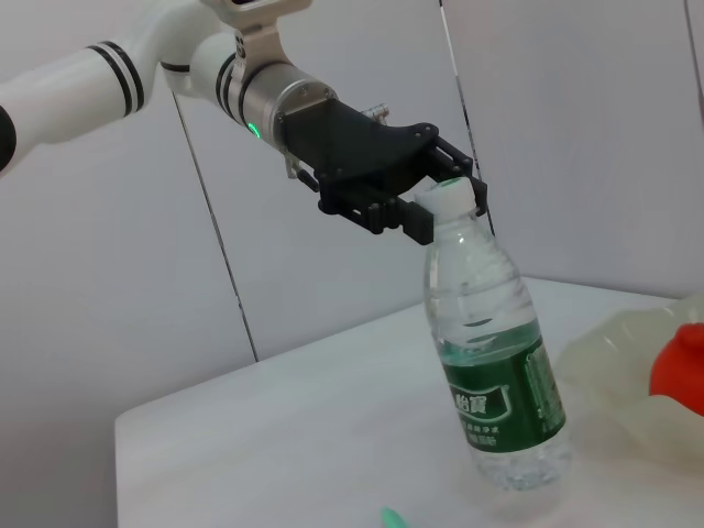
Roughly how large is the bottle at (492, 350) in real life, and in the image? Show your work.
Physical span ≈ 19.0 cm
Edges: (442, 184), (533, 487)
Apparent span = √((533 - 442)² + (487 - 184)²) = 316 px
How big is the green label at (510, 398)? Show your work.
Physical span ≈ 6.1 cm
Edges: (459, 414), (556, 385)
Apparent span = √((556 - 459)² + (414 - 385)²) = 101 px
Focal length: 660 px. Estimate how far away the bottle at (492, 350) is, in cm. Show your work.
Depth = focal length · physical span / apparent span = 660 · 19.0 / 316 = 39.7 cm
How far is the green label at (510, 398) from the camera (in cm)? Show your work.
Depth = focal length · physical span / apparent span = 660 · 6.1 / 101 = 39.9 cm
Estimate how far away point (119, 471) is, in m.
0.681
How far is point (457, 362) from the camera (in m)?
0.397
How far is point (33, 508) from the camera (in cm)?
86.7
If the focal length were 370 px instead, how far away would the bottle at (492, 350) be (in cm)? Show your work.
Depth = focal length · physical span / apparent span = 370 · 19.0 / 316 = 22.2 cm
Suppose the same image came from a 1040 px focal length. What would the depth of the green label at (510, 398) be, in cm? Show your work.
Depth = focal length · physical span / apparent span = 1040 · 6.1 / 101 = 62.8 cm
